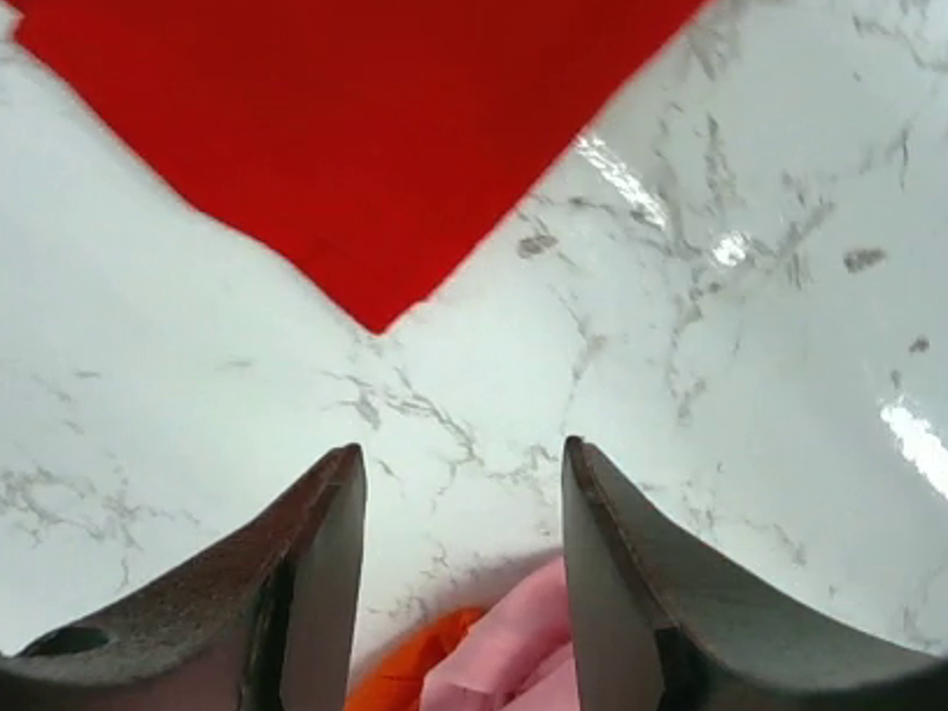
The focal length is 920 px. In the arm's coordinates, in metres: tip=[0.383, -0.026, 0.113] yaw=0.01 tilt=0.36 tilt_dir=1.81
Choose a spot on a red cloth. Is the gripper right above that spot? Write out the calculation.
Red cloth: at (345, 3)
Where the gripper would land: (497, 224)
Gap right in the picture ≈ -0.034 m
Gap up in the picture ≈ 0.055 m
Picture right, in the arm's axes = (cos(yaw), sin(yaw)) = (cos(0.01), sin(0.01)) = (1.000, 0.010)
Picture up, in the arm's axes = (-sin(yaw), cos(yaw)) = (-0.010, 1.000)
Move = gap right × picture right + gap up × picture up = -0.034 × (1.000, 0.010) + 0.055 × (-0.010, 1.000) = (-0.035, 0.055) m
New position = tip + move = (0.383, -0.026) + (-0.035, 0.055) = (0.348, 0.029) m
Length of the move = √((-0.035)² + 0.055²) = 0.065 m
Lined up (within 0.02 m)? 0.065 ≥ 0.02, so no
